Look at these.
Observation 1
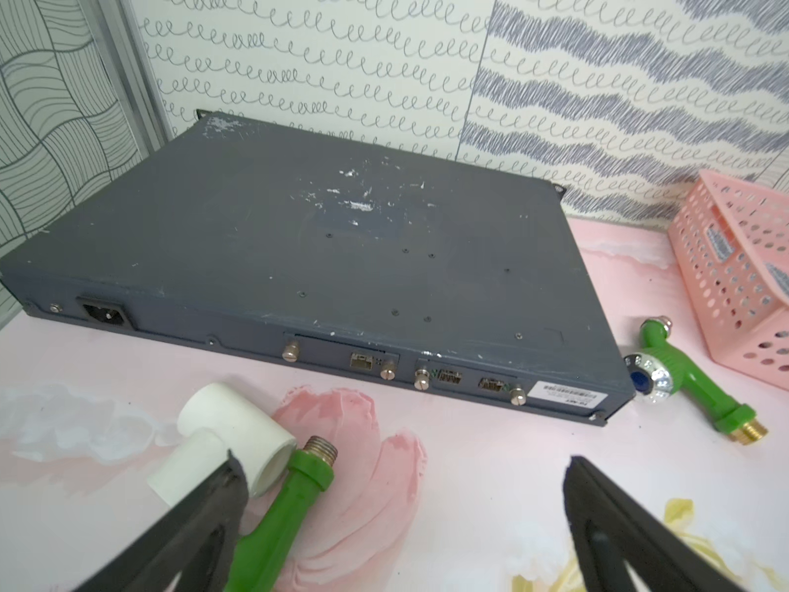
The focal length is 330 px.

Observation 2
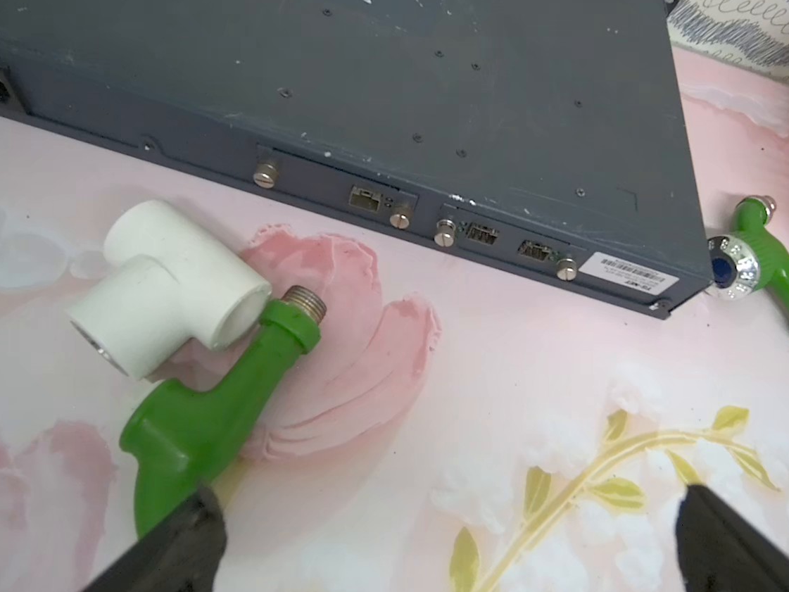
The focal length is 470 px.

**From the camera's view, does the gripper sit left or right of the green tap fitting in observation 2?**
right

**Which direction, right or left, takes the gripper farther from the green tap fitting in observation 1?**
left

